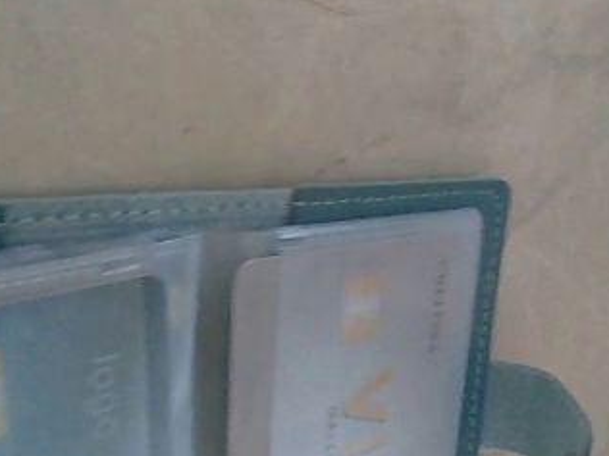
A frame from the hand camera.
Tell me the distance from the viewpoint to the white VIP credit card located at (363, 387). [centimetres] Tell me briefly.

Looks like 13.2 cm.

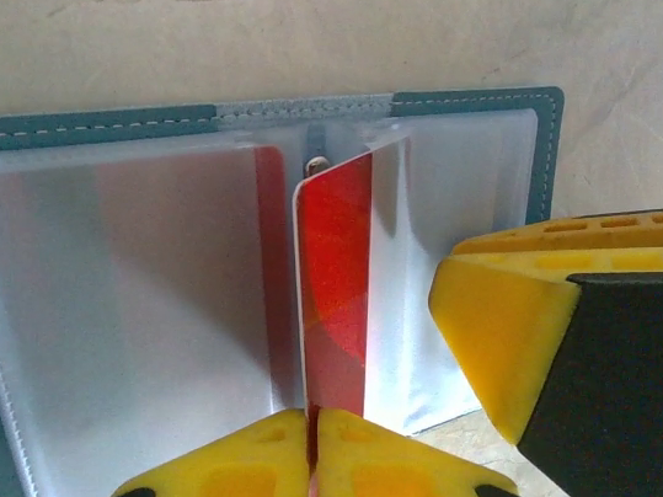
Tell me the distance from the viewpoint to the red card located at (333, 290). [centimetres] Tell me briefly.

Looks like 10.7 cm.

